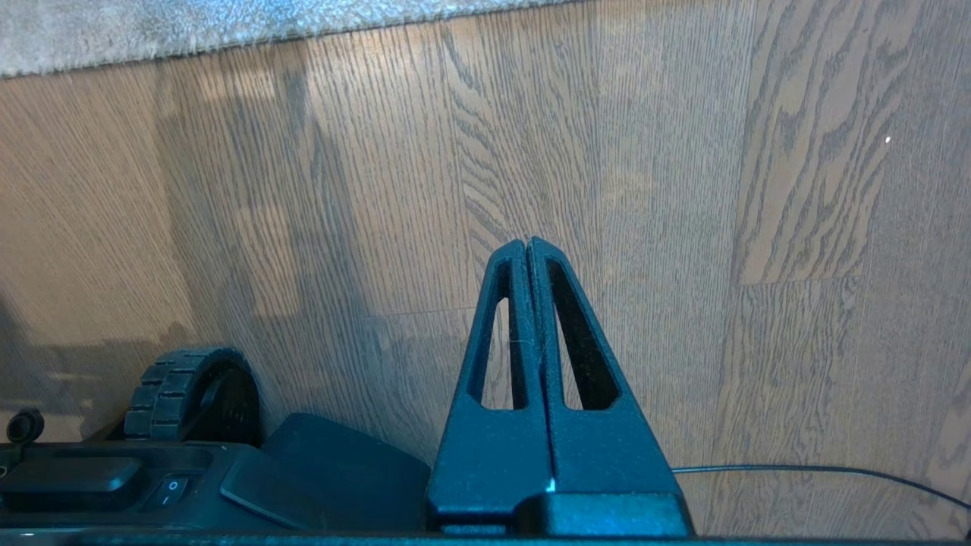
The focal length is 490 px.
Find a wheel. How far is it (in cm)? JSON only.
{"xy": [193, 399], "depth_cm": 45.5}
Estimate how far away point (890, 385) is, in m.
0.528
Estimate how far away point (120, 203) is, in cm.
47.8
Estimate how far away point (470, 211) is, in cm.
46.3
